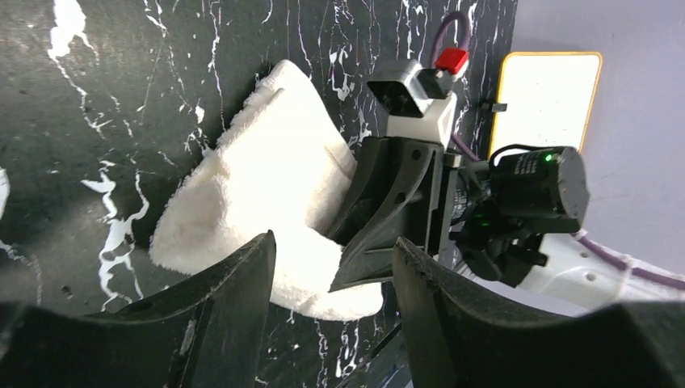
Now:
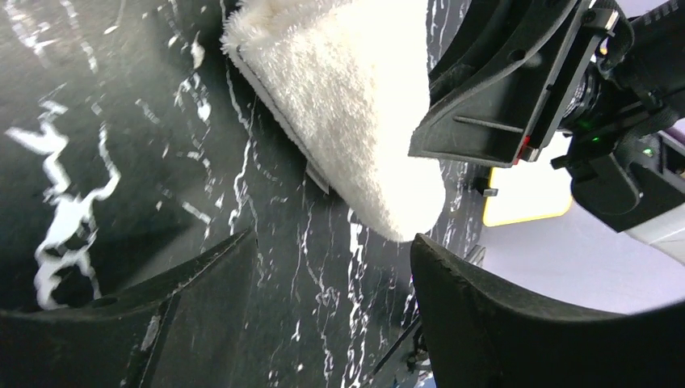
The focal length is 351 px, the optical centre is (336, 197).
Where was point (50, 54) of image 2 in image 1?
[105, 130]
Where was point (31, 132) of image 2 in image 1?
[95, 181]
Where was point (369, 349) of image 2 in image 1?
[363, 335]
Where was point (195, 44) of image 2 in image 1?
[197, 107]
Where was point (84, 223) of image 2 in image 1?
[127, 235]
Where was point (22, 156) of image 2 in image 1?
[90, 195]
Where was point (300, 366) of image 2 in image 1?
[296, 345]
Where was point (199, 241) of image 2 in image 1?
hidden
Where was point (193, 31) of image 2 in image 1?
[196, 98]
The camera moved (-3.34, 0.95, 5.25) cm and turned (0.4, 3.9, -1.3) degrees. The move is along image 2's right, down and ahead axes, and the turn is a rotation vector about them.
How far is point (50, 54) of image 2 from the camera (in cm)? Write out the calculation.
In image 1: (105, 130)
Lens distortion: small
Without the rotation = (105, 130) rotated by (-0.4, -3.9, 1.3) degrees = (71, 124)
Parallax in y = 124 - 54 = 70 px
Pixels from centre = 124 - 197 = -73 px
Depth = (focal length * move down - pixels from centre * move ahead) / parallax = (351 * 0.95 - (-73) * 5.25) / 70 = (333.45 - (-383.25)) / 70 = 716.7 / 70 = 10.2 cm
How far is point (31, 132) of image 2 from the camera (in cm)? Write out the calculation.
In image 1: (95, 181)
Lens distortion: small
Without the rotation = (95, 181) rotated by (-0.4, -3.9, 1.3) degrees = (59, 177)
Parallax in y = 177 - 132 = 45 px
Pixels from centre = 177 - 197 = -20 px
Depth = (focal length * move down - pixels from centre * move ahead) / parallax = (351 * 0.95 - (-20) * 5.25) / 45 = (333.45 - (-105)) / 45 = 438.45 / 45 = 9.7 cm
